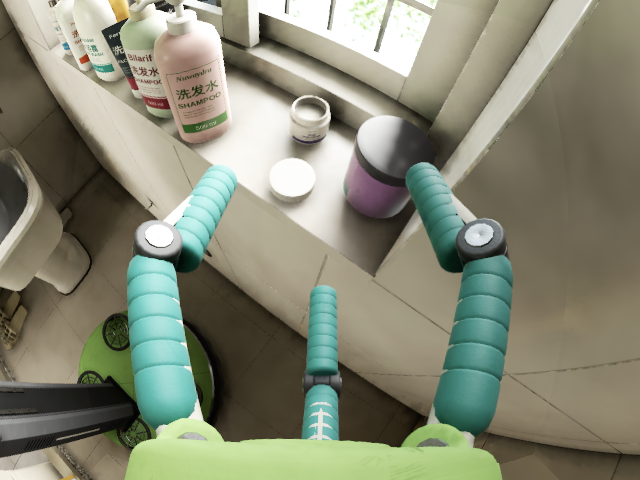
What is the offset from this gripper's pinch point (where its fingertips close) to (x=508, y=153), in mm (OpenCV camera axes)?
(93, -40, 4)

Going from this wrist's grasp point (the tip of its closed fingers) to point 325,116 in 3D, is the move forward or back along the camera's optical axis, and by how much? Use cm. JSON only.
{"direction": "forward", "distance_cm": 24.6}

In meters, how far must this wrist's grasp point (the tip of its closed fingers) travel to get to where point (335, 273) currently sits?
0.293

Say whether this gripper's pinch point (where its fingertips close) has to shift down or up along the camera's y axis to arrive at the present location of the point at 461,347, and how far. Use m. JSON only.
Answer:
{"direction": "down", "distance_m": 0.025}

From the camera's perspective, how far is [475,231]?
7.6 cm

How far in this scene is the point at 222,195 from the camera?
0.349 ft

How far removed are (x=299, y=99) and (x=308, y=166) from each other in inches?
3.67

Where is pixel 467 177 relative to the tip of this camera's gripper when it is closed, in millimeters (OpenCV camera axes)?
(83, -32, 34)

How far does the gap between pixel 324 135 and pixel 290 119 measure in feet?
0.167

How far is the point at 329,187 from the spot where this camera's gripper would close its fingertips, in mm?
267

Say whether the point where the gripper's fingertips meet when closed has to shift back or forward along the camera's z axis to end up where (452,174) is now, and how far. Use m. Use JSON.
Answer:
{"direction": "forward", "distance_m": 0.092}

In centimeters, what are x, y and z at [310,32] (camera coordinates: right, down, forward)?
(-1.4, -29.9, 38.9)

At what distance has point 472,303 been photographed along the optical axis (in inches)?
2.54

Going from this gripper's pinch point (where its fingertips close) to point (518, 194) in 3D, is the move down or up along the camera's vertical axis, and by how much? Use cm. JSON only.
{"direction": "up", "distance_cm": 2.2}

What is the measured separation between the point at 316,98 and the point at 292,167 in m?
0.102

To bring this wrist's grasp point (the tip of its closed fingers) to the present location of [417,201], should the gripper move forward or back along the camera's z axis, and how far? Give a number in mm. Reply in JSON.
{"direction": "back", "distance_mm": 26}

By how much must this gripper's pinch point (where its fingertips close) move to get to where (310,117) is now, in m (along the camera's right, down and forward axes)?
(-0.013, -0.157, 0.262)

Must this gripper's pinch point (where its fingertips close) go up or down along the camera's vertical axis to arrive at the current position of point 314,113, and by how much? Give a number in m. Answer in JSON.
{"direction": "up", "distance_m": 0.164}

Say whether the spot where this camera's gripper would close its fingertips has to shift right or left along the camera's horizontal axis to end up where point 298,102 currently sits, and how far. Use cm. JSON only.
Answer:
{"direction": "left", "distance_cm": 2.9}

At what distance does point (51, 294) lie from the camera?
114.3 cm
